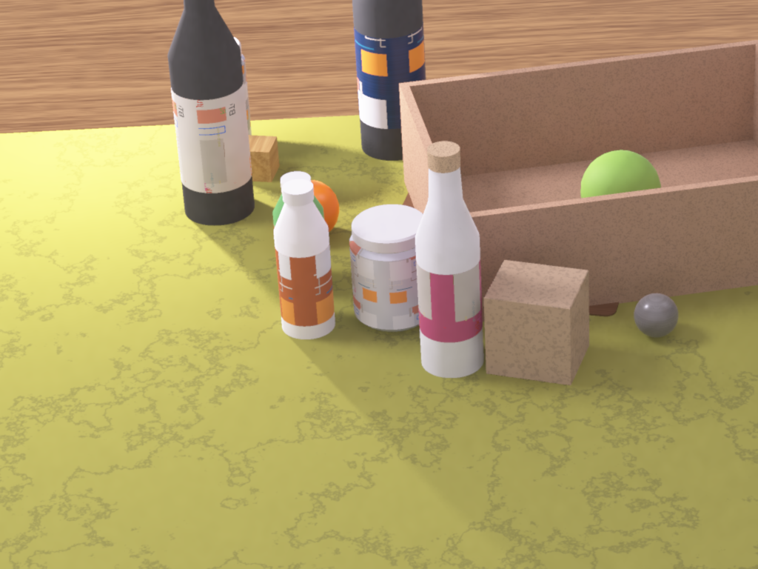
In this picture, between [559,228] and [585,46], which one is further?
[585,46]

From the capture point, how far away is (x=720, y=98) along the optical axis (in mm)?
2574

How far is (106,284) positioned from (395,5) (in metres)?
0.432

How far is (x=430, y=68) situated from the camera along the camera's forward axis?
15.645 ft

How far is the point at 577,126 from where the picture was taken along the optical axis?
2.562 m

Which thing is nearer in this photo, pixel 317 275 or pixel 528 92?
pixel 317 275

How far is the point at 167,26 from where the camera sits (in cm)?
500.7

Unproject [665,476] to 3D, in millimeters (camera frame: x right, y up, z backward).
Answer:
(254, -170, -2089)

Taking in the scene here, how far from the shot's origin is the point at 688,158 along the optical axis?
2.579 meters

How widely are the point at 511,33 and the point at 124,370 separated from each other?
272.4 cm

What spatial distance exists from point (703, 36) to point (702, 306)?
8.468 feet

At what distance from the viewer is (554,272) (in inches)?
87.79

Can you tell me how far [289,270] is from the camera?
7.464 feet

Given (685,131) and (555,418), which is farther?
(685,131)

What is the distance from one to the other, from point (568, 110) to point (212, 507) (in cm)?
70.0

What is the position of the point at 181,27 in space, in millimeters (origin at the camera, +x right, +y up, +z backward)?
(-203, 265, -2420)

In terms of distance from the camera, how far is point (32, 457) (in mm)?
2165
